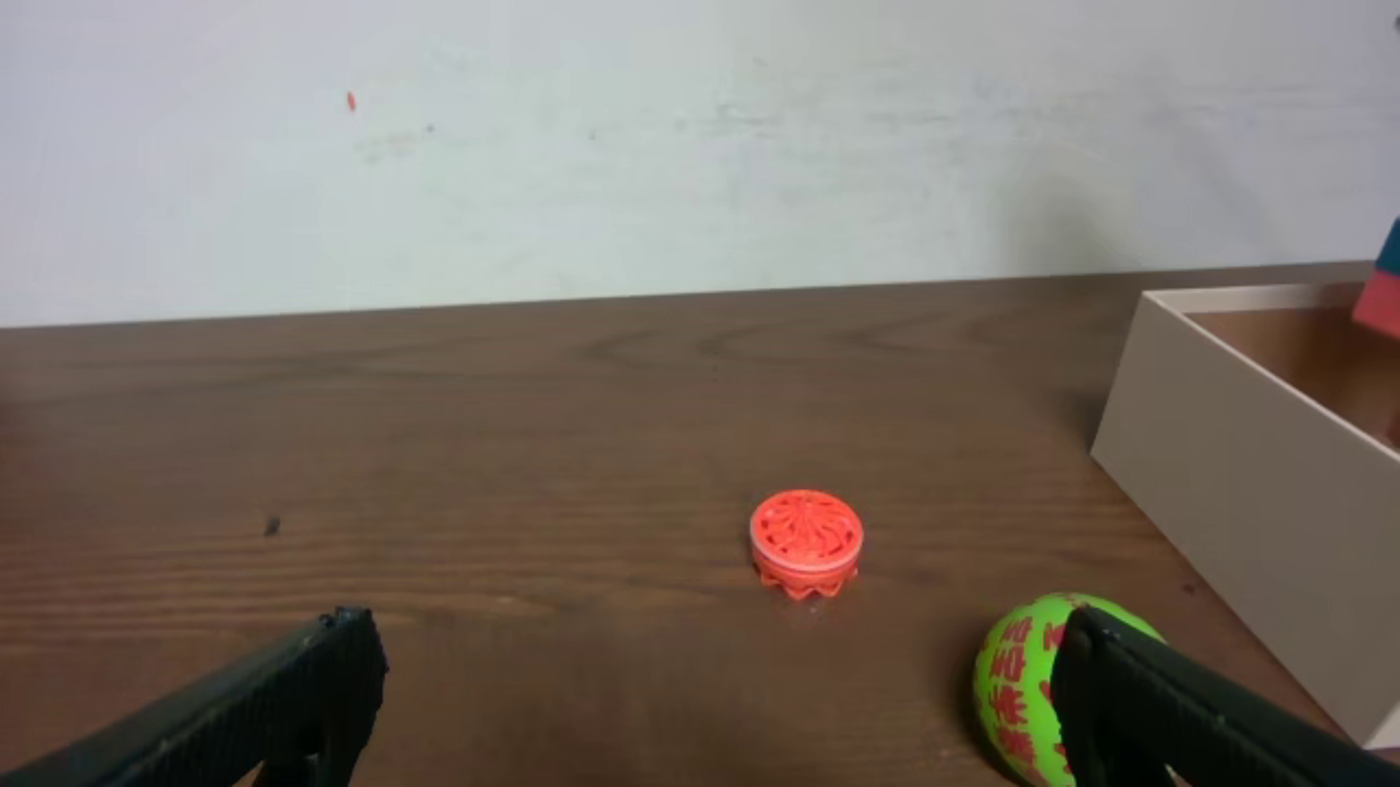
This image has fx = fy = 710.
The orange disc is approximately 5.0 centimetres in width.
